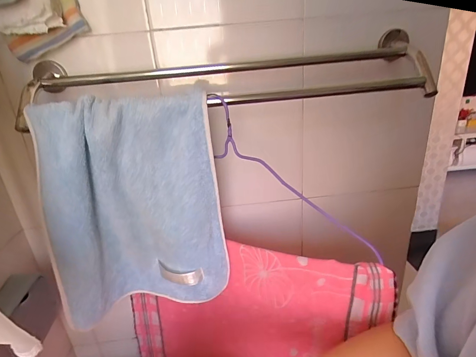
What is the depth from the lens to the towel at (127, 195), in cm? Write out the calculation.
Edge pixels: (54, 102), (88, 330)
True size across the view ≈ 35.3 cm
Size in pixels = √((88 − 54)² + (330 − 102)²) = 231 px
Focal length ≈ 290 px
Distance from the camera = focal length × true size ÷ size in pixels = 290 × 35.3 ÷ 231 = 44.3 cm
